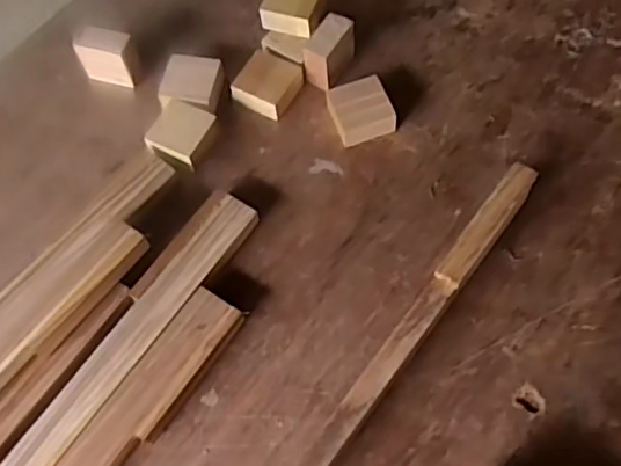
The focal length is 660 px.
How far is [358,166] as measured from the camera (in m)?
0.72

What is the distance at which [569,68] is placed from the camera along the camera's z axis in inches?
29.75

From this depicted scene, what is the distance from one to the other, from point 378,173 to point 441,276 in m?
0.15

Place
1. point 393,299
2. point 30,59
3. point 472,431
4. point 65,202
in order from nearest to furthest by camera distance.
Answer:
1. point 472,431
2. point 393,299
3. point 65,202
4. point 30,59

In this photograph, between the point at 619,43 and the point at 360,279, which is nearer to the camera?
the point at 360,279

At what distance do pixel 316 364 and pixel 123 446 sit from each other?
0.19 meters

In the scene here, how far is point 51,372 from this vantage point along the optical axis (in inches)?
24.51

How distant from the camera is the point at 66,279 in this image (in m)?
0.63

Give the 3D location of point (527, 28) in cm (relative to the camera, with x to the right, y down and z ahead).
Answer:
(25.9, -24.3, 78.4)

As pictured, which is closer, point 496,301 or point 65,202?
point 496,301

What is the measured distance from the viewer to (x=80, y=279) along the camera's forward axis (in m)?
0.63

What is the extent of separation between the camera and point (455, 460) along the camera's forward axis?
1.914 feet

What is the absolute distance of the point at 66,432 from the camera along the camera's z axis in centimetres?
60.3

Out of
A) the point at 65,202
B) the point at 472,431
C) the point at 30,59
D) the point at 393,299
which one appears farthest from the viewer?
the point at 30,59

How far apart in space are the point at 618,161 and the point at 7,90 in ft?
2.34

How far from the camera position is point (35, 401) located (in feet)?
2.02

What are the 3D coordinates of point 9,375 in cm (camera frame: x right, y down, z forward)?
(-27.9, 13.2, 61.1)

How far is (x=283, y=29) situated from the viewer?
760 millimetres

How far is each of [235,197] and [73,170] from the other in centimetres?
20.5

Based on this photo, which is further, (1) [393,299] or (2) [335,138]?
(2) [335,138]

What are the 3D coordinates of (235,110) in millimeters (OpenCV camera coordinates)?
(-87, -142, 769)

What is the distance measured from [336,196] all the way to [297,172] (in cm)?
5.6

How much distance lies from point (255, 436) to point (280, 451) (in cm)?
2.7
